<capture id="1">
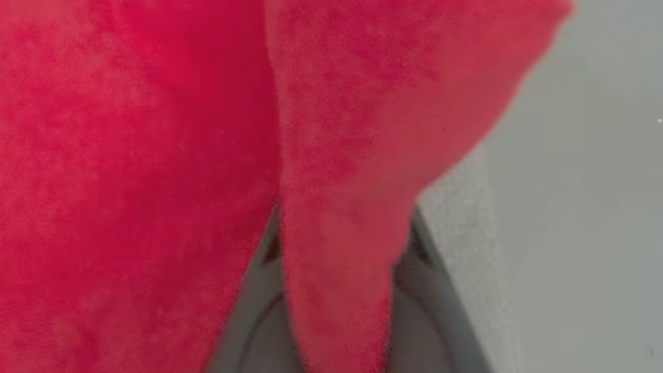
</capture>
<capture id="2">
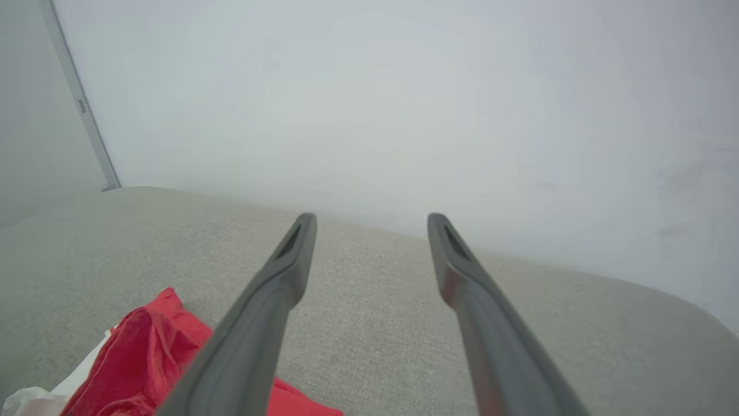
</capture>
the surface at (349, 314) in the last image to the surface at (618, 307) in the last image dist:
32.8 centimeters
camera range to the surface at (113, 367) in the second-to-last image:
15.5 centimeters
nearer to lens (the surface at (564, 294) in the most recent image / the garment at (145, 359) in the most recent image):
the garment at (145, 359) in the most recent image
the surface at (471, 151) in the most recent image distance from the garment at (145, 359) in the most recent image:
52.3 centimeters
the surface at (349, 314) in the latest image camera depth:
30.5 centimeters
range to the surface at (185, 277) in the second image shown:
35.0 centimeters
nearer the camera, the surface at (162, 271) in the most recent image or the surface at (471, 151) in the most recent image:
the surface at (162, 271) in the most recent image
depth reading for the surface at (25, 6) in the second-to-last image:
15.4 centimeters
